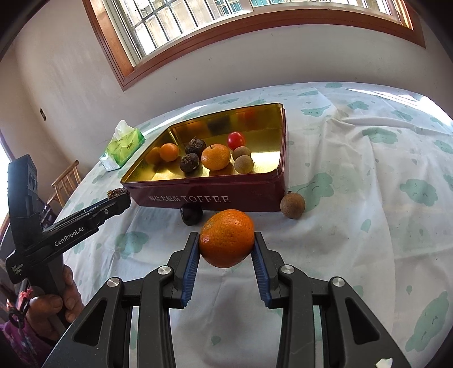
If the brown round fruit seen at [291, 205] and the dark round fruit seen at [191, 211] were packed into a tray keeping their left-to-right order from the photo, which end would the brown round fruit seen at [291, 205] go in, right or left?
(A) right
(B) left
(A)

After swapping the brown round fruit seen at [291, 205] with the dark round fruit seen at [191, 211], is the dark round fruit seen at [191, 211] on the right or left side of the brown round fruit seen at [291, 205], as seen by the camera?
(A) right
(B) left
(A)

